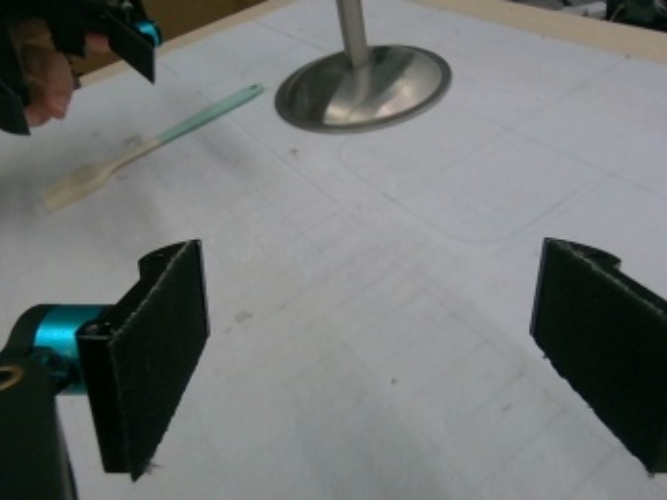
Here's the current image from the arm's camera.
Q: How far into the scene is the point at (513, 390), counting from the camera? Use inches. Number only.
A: 7.1
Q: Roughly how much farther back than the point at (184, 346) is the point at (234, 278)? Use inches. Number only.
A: 6.4
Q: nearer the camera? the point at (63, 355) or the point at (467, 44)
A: point at (63, 355)
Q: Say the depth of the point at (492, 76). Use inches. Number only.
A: 14.1
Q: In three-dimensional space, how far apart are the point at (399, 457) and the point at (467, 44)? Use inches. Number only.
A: 14.3
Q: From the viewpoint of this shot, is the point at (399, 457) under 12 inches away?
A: Yes.
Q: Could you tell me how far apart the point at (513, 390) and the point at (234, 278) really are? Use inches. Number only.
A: 5.9
